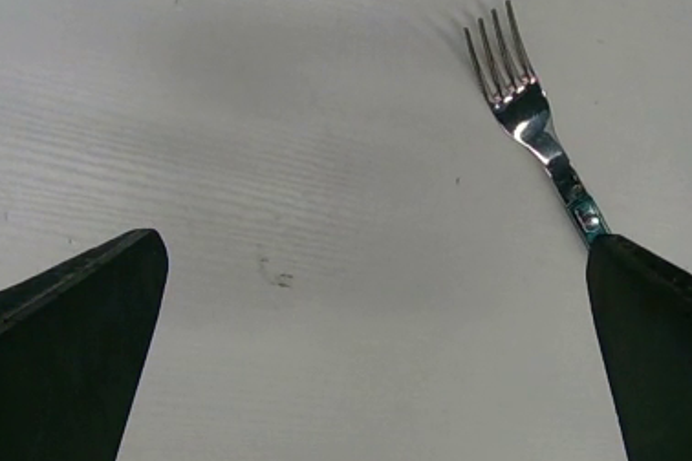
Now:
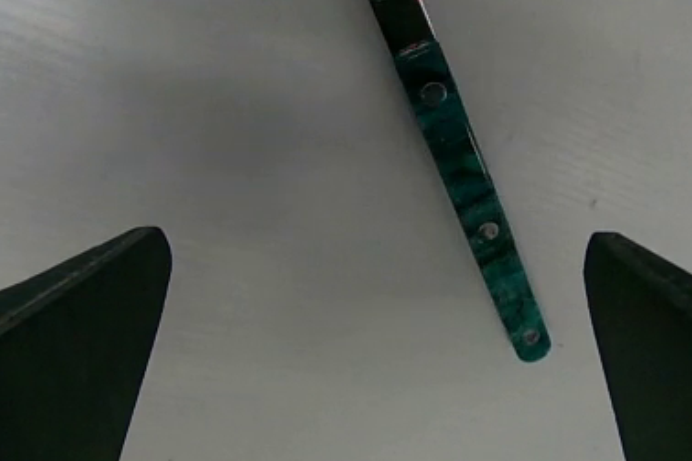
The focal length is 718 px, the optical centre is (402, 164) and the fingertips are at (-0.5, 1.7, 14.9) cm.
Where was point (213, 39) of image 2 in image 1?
[471, 216]
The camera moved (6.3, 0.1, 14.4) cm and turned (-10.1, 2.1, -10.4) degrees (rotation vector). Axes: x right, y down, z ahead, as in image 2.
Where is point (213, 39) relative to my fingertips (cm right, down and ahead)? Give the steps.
In image 1: (471, 216)
Lens distortion: small
Without the rotation = (471, 216) rotated by (10.1, -2.1, 10.4) degrees = (446, 99)
Parallax in x = 446 − 213 = 233 px
Pixels from centre = 446 − 402 = 44 px
Depth = (focal length × move right − pixels from centre × move ahead) ÷ parallax = (718 × 6.3 − 44 × 14.4) ÷ 233 = (4523.4 − 633.6) ÷ 233 = 3889.8 ÷ 233 = 16.7 cm
Right of the camera = (x − centre x) × depth ÷ focal length = (213 − 402) × 16.7 ÷ 718 = -4.4 cm
Down from the camera = (y − centre y) × depth ÷ focal length = (39 − 164) × 16.7 ÷ 718 = -2.9 cm
From the fingertips = (right, down, depth) − fingertips = (-4.4, -2.9, 16.7) − (-0.5, 1.7, 14.9) = (-3.9, -4.6, 1.8) cm
Would closing now pinch that exact spot? no
